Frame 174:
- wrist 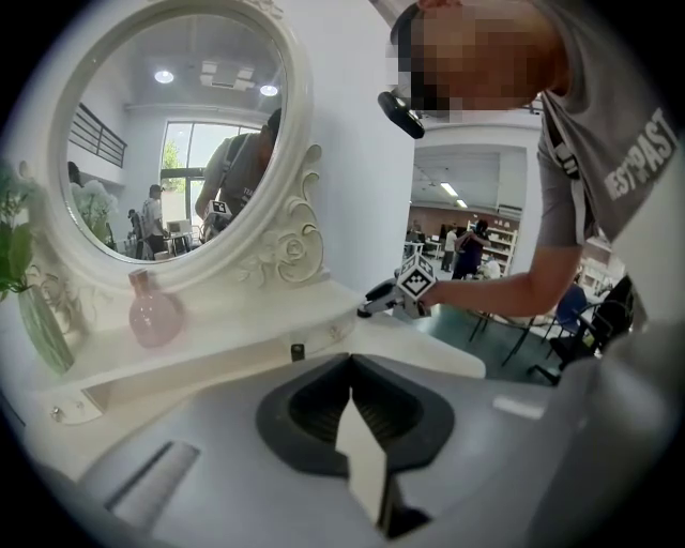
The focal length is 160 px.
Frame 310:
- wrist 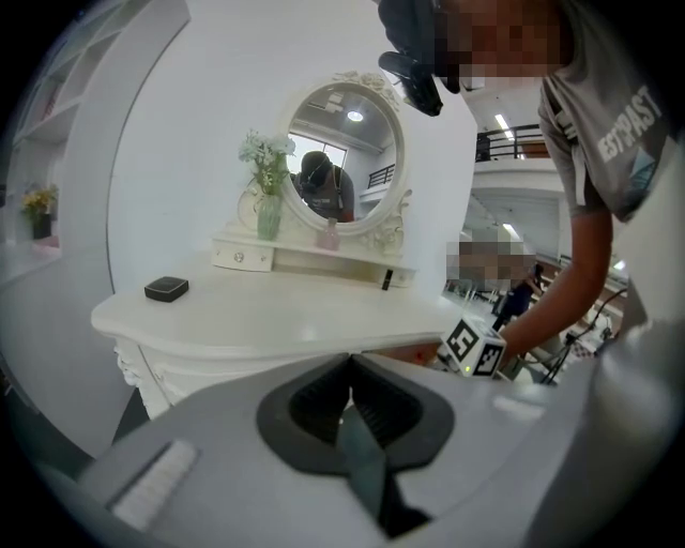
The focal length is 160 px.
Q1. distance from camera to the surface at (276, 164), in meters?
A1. 0.368 m

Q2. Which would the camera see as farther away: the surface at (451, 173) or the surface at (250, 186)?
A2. the surface at (451, 173)

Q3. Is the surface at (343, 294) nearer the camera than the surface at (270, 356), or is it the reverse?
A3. the surface at (270, 356)

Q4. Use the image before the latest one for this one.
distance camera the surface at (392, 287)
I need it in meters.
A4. 0.440 m

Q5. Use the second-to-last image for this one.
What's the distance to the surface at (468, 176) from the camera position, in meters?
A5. 2.663 m

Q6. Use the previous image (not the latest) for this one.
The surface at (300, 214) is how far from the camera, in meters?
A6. 0.321 m

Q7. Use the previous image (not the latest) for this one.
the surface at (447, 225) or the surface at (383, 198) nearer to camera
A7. the surface at (383, 198)

